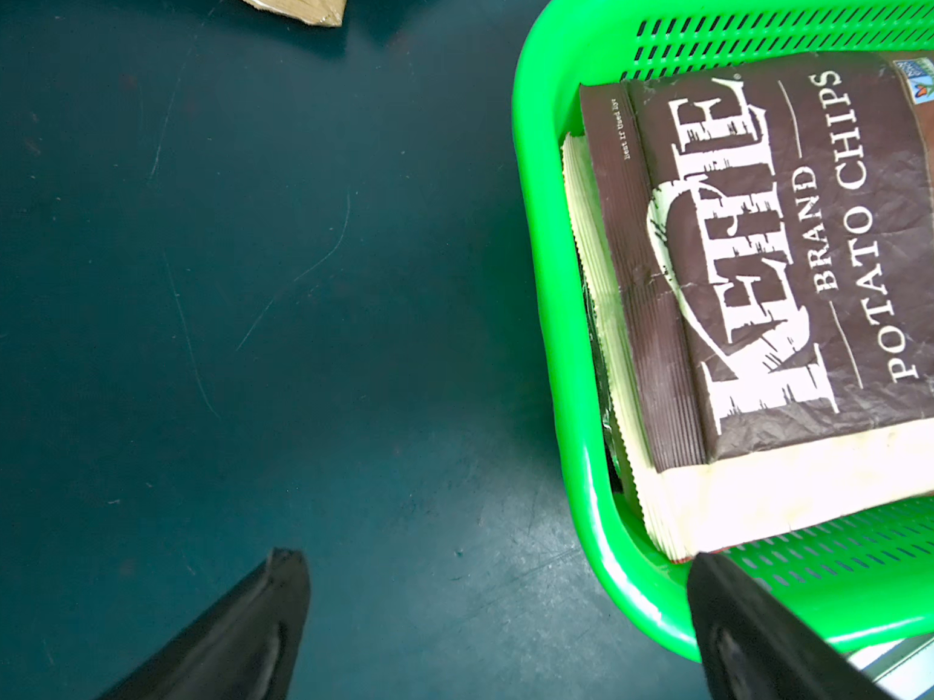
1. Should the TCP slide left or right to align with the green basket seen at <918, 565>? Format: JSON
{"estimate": "right"}
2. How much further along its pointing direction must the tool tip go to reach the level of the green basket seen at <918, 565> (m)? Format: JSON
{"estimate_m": 0.045}
